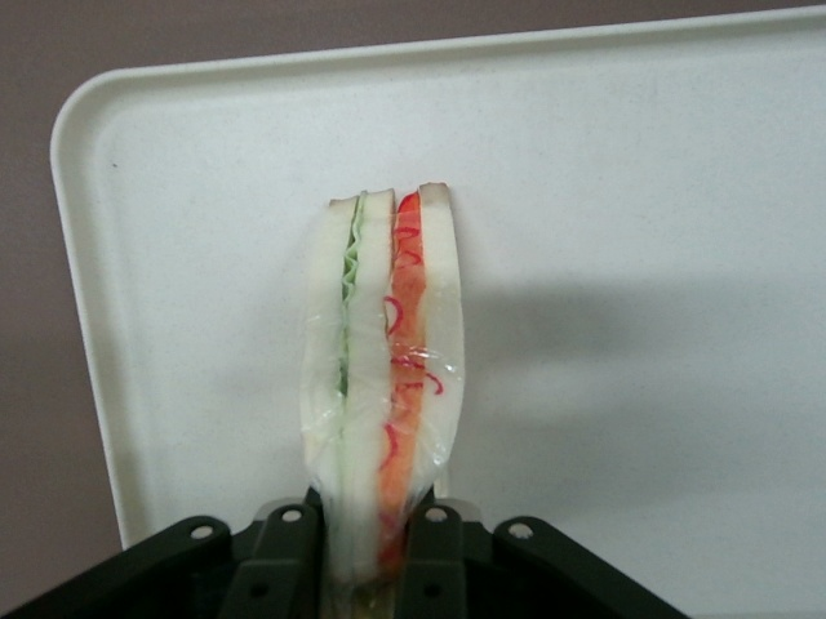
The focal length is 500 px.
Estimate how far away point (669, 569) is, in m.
0.219
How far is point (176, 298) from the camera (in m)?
0.209
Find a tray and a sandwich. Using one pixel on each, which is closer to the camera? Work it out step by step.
Tray: pixel (647, 258), depth ≈ 19.9 cm
Sandwich: pixel (383, 374), depth ≈ 14.1 cm
Compare the depths: 14.1 < 19.9
Closer: sandwich
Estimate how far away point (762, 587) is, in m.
0.219
